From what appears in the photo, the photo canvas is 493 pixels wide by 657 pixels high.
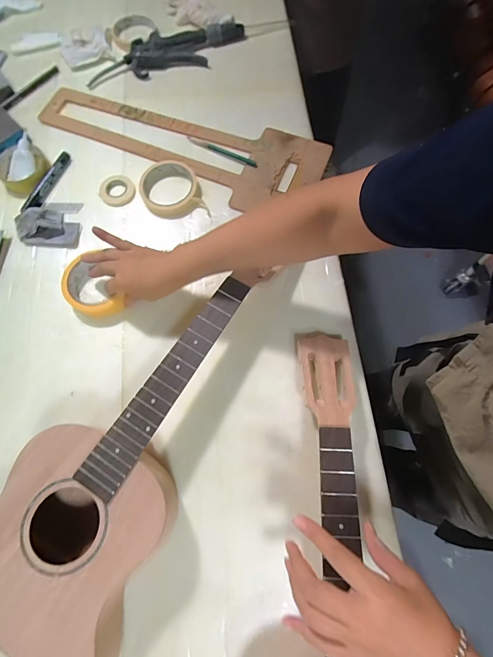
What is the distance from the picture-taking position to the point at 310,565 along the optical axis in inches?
11.52

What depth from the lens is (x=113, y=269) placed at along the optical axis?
1.442 feet

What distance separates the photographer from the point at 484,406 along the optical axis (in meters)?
0.254

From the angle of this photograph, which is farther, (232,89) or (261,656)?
(232,89)

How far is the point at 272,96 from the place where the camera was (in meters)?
0.645

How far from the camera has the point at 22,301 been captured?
50.3 cm

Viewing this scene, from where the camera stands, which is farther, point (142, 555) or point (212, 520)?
point (212, 520)

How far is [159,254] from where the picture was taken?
0.446 metres

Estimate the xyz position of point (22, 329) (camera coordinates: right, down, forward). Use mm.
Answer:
(-322, 2, 491)

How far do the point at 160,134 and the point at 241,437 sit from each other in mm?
524

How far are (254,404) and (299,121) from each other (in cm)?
52.0

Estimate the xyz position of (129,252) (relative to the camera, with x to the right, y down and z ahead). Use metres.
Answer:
(-0.154, -0.099, 0.446)

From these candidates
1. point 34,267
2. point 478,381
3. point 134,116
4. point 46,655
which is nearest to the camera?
point 478,381

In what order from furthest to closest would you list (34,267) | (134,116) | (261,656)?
1. (134,116)
2. (34,267)
3. (261,656)

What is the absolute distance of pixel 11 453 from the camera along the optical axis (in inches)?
17.00

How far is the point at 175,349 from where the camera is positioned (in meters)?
0.406

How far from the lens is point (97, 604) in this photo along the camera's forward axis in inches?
12.73

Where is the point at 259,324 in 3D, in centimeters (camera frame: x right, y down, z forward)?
(1.8, -0.5, 47.8)

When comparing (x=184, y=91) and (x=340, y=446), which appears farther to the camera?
(x=184, y=91)

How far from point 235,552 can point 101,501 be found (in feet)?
0.551

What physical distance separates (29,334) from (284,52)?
66.8cm

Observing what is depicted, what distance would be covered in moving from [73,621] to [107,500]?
10.1 centimetres

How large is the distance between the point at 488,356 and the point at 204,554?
36.6 cm
